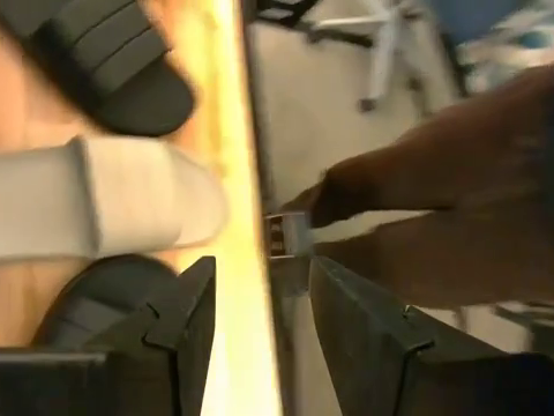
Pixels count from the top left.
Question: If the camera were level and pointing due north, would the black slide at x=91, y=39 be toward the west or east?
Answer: west

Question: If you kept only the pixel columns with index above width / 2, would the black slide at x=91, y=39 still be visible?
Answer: no

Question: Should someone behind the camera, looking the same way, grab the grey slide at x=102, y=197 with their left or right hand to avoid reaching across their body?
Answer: left

